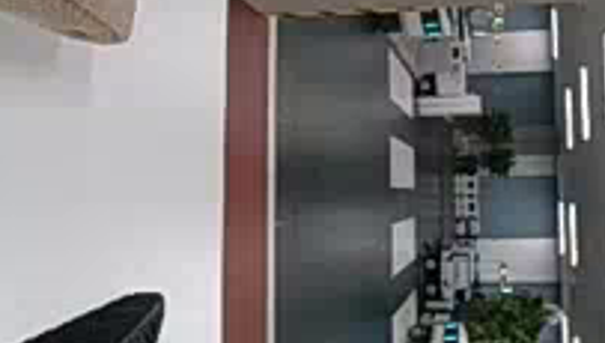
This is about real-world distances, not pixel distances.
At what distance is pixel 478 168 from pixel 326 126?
7.617 meters

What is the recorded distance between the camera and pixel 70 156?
438mm

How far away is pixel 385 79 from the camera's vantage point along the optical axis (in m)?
6.804

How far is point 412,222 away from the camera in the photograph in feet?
27.401

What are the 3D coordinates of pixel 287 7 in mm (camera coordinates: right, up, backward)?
(-59, 746, -2951)

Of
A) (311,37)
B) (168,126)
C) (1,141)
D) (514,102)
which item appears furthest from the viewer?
(514,102)

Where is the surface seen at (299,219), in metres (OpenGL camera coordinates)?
(0.001, -0.272, -3.852)

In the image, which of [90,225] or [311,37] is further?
[311,37]

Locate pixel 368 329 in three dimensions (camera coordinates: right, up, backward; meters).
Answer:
(0.584, -1.351, -5.640)

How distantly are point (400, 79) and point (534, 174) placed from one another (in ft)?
15.476

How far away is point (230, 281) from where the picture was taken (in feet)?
9.712

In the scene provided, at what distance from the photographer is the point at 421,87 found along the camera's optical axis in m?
9.371

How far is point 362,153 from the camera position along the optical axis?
551.0cm

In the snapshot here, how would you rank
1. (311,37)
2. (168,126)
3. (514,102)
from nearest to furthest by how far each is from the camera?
1. (168,126)
2. (311,37)
3. (514,102)

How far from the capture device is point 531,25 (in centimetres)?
1076.6

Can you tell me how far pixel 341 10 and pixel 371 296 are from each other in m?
3.393

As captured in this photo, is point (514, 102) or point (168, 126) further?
point (514, 102)

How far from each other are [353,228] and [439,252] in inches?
233.99

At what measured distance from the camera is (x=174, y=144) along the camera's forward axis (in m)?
0.558

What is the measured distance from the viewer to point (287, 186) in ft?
12.012

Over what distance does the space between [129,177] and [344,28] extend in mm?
4562

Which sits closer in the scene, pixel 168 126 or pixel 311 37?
pixel 168 126

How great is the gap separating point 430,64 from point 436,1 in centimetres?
663.7
